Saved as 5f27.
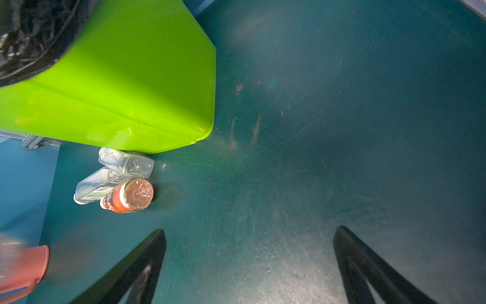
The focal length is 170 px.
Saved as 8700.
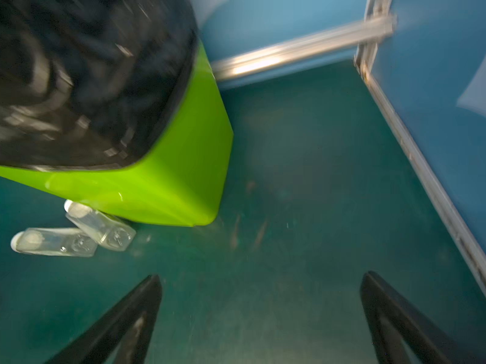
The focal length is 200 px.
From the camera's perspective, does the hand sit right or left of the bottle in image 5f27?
right
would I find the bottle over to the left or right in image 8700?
left
